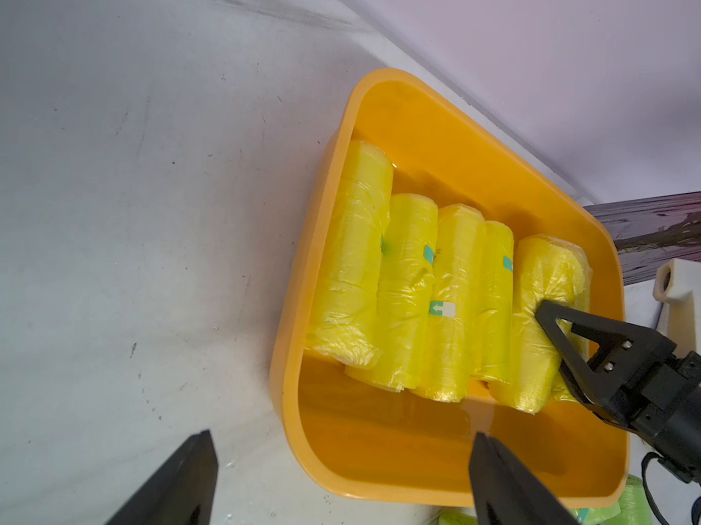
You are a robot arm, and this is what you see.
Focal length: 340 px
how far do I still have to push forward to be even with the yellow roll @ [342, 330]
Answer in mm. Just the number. 94
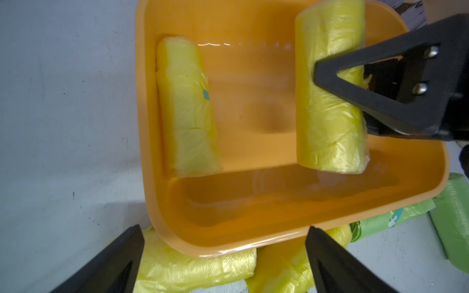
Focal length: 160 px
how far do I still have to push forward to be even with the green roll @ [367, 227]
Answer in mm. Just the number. 66
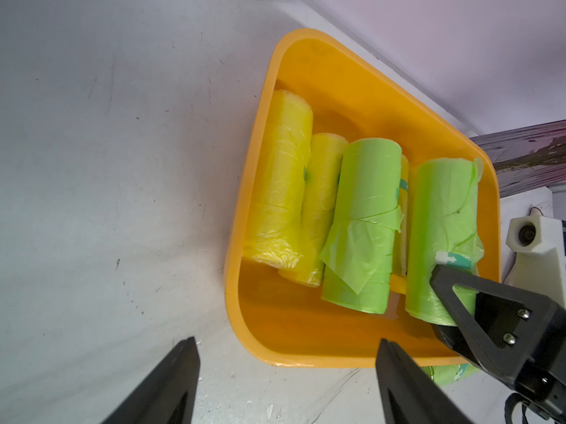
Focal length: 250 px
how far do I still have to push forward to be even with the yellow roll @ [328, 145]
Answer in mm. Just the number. 168
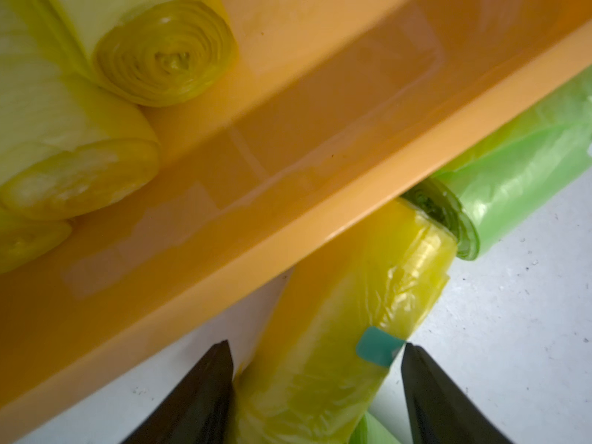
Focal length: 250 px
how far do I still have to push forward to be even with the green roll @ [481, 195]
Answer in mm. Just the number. 9
